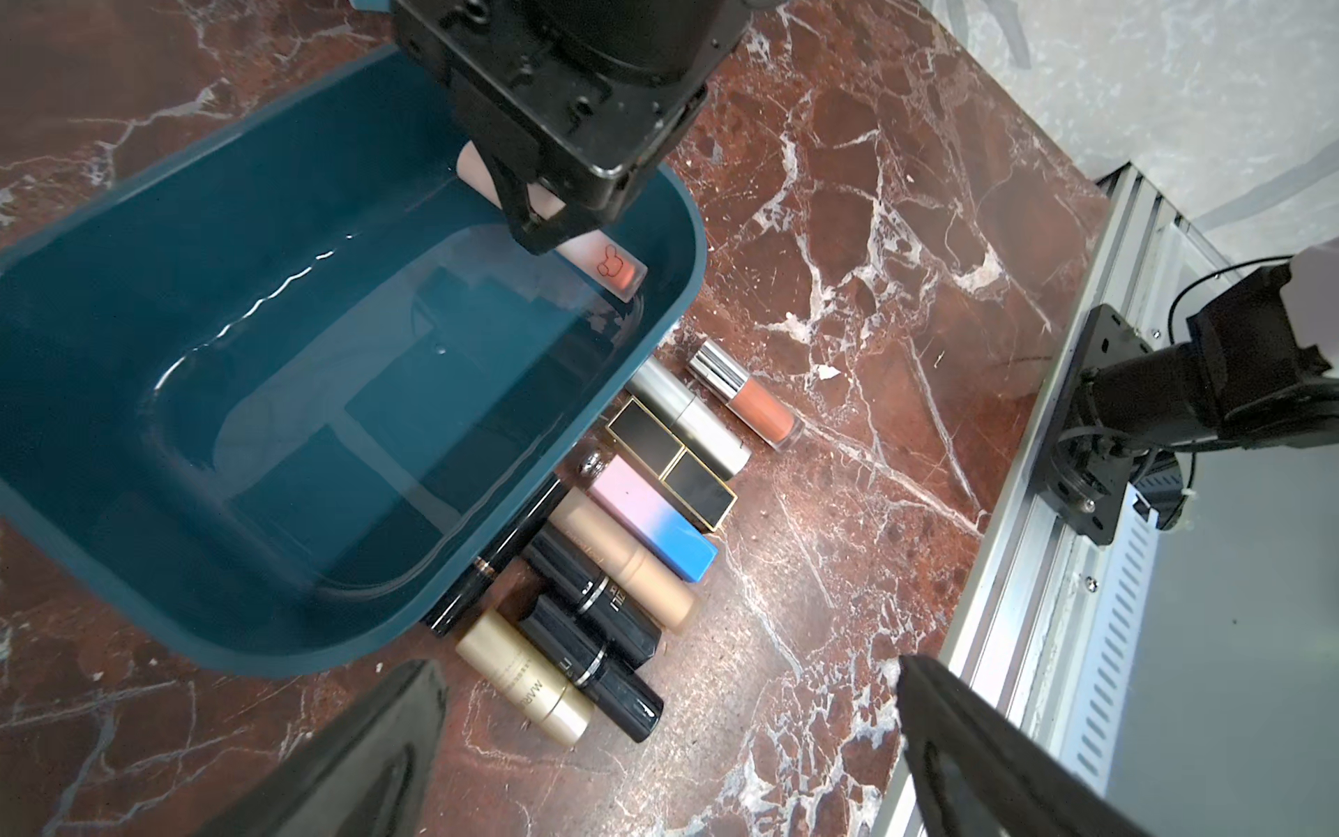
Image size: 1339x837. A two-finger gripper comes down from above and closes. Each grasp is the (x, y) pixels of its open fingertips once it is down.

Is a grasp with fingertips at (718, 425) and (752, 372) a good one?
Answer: Yes

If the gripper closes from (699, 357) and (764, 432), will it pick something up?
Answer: No

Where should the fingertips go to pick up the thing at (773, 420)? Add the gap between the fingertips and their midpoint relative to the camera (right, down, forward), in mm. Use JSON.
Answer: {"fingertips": [[704, 430], [757, 361]], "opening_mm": 57, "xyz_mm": [39, -11, 280]}

